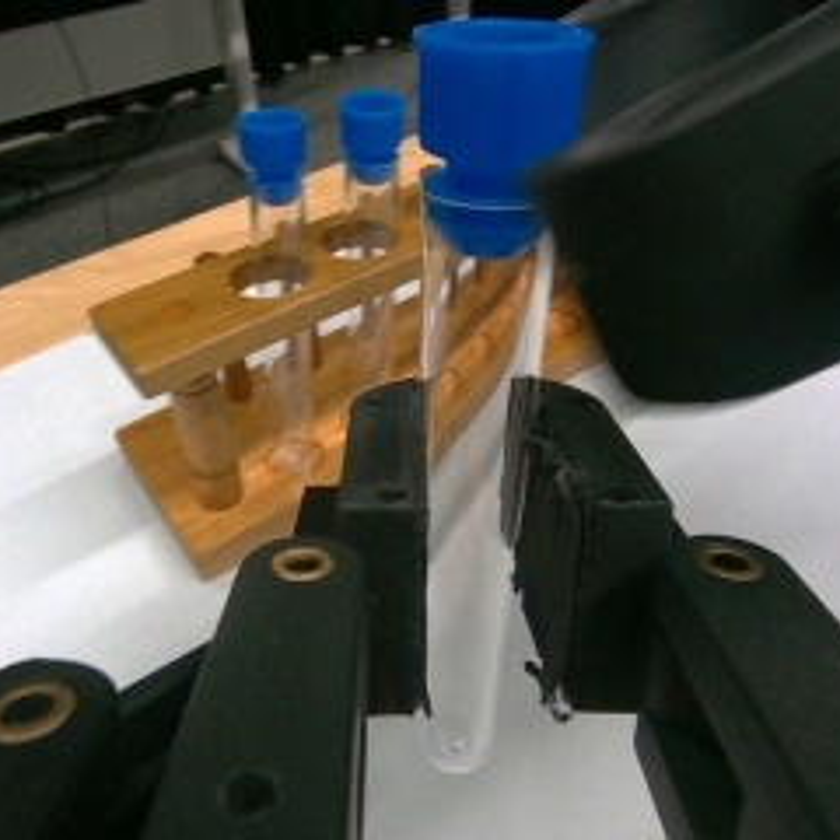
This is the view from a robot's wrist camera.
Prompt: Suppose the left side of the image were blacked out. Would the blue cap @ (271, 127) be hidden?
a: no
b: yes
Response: b

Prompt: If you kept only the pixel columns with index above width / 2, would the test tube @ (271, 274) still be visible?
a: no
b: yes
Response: a

